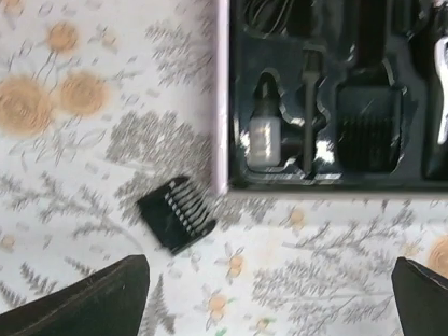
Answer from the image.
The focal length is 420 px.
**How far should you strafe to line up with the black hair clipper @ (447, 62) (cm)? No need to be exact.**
13 to the right

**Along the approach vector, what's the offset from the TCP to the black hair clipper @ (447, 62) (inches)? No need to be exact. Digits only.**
8

